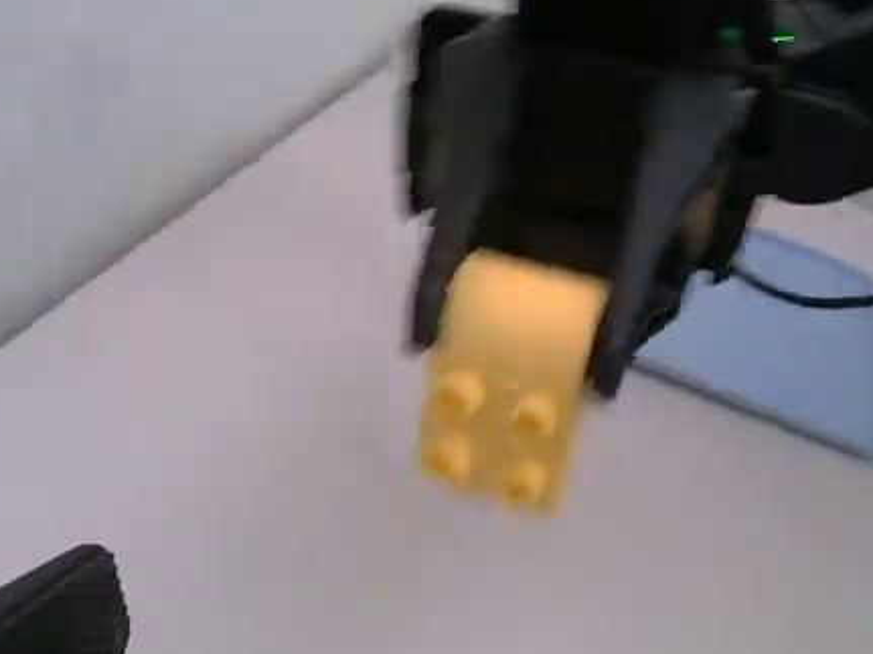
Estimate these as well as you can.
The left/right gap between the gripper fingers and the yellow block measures 2 mm right.
